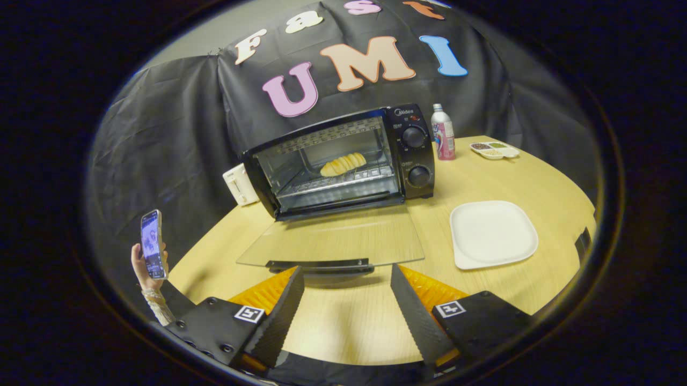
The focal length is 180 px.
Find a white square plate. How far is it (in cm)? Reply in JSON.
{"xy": [492, 232], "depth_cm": 18.8}
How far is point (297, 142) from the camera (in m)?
0.280
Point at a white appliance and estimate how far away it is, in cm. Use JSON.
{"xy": [241, 185], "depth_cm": 54.7}
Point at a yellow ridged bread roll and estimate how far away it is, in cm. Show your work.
Position in the image: (344, 164)
Edges: (320, 173), (364, 157)
Size in the image = sqrt((364 - 320)^2 + (173 - 157)^2) = 47 px
Real size: about 10.4 cm
Depth = focal length * real size / size in the image = 180 * 10.4 / 47 = 39.8 cm
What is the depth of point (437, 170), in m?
0.426
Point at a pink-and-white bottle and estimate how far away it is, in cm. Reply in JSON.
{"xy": [443, 132], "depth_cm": 42.5}
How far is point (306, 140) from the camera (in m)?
0.276
